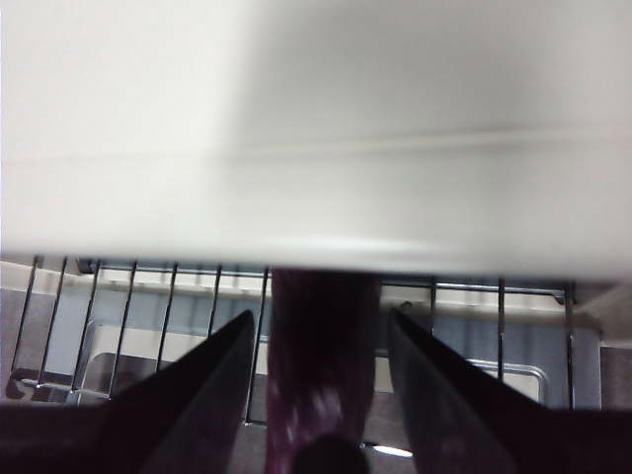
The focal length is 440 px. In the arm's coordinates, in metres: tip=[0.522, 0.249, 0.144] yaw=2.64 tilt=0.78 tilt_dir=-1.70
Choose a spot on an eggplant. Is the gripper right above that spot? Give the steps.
Eggplant: at (321, 375)
Going straight down, the gripper lands at: (323, 321)
Offset right in the image ≈ 0.000 m
Offset up in the image ≈ -0.016 m
Image right, in the arm's axes = (cos(yaw), sin(yaw)) = (cos(2.64), sin(2.64)) = (-0.877, 0.481)
Image up, in the arm's axes = (-sin(yaw), cos(yaw)) = (-0.481, -0.877)
Move = offset right × image right + offset up × image up = 0.000 × (-0.877, 0.481) + (-0.016) × (-0.481, -0.877) = (0.008, 0.014) m
Target = tip + move = (0.522, 0.249) + (0.008, 0.014) = (0.530, 0.263) m
Distance to move = √(0.008² + 0.014²) = 0.016 m
Lined up (within 0.02 m)? 0.016 < 0.02, so yes
